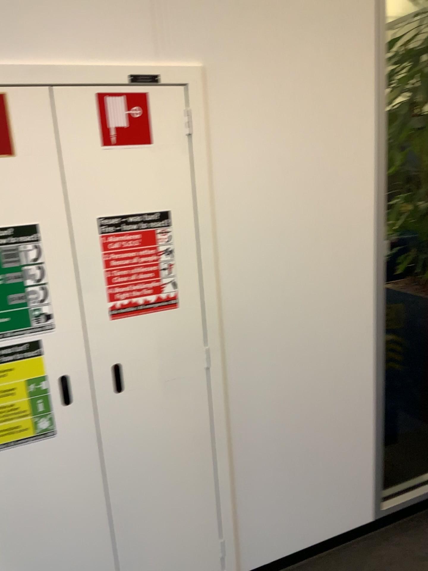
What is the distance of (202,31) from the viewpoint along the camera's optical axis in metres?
1.28

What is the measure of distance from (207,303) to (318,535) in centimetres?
104

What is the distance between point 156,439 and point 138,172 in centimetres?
79

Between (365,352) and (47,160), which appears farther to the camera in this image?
(365,352)

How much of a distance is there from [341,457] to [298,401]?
1.05ft

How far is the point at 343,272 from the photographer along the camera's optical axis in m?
1.60

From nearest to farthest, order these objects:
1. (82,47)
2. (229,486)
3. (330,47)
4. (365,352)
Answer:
1. (82,47)
2. (330,47)
3. (229,486)
4. (365,352)

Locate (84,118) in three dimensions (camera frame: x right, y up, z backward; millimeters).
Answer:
(-322, 404, -1195)

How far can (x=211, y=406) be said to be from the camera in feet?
4.91

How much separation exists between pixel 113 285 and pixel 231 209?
410 mm

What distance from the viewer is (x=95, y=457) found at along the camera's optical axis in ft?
4.52

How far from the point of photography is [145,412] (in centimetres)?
141

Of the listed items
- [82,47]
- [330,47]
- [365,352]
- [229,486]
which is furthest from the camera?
[365,352]

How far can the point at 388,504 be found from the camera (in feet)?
6.32

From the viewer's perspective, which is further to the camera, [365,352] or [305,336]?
[365,352]

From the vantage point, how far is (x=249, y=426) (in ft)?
5.16

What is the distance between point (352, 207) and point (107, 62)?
0.87 m

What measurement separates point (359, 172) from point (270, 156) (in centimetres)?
33

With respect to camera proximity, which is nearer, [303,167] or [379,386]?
[303,167]

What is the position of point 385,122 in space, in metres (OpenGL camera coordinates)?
(0.86, 0.78, -2.38)

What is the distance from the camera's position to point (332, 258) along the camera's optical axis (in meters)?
1.57

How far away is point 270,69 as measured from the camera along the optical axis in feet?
4.49

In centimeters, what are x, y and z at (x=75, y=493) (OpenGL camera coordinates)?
(-40, -62, -137)
